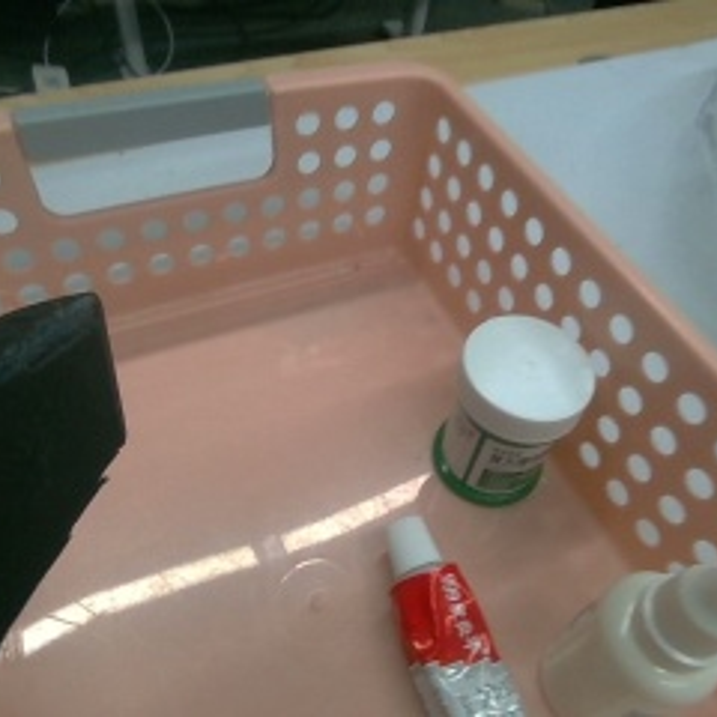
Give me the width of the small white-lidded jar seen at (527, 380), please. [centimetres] About 3.1 cm, judging by the image.
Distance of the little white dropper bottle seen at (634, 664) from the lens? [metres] Close to 0.144 m.
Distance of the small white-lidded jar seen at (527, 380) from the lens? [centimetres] Somewhere near 18.6 cm.
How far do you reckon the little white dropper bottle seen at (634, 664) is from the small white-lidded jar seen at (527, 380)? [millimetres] That's roughly 77 mm.
